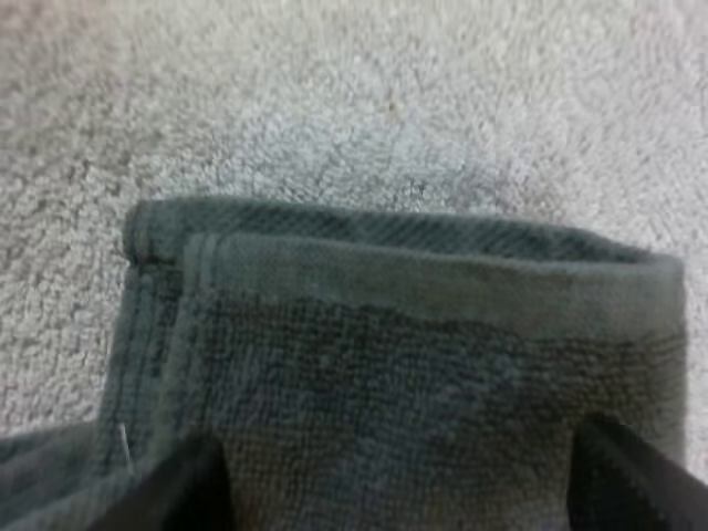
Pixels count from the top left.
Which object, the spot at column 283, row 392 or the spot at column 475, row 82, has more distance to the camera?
the spot at column 475, row 82

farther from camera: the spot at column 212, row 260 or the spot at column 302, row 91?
the spot at column 302, row 91

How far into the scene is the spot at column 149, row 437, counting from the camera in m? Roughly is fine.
0.11 m

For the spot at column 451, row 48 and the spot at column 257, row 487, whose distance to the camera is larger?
the spot at column 451, row 48

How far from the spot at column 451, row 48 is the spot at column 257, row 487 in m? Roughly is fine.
0.10 m

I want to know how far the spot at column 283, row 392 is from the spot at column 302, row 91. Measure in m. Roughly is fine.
0.07 m

